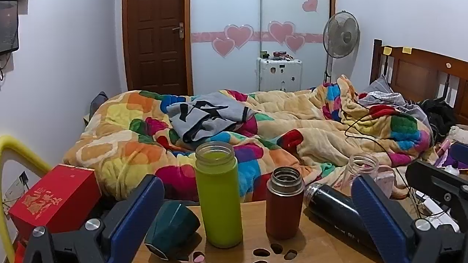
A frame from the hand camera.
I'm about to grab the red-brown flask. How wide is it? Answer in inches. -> 2.3
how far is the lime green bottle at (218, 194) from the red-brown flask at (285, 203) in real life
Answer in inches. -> 4.1
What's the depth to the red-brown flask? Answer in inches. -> 12.9
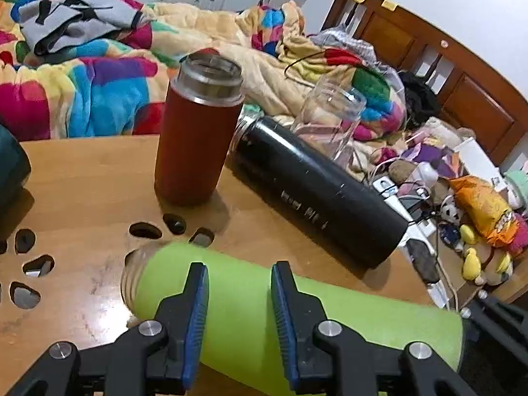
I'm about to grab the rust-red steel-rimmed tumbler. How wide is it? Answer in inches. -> 2.3
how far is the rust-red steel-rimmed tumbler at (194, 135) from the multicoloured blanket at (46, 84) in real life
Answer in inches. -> 14.3
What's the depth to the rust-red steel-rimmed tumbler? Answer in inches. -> 8.8
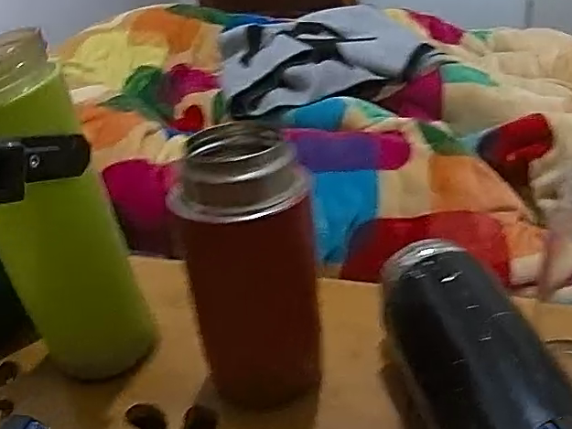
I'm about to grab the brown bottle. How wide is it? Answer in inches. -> 2.2
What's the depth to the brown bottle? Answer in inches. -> 9.1
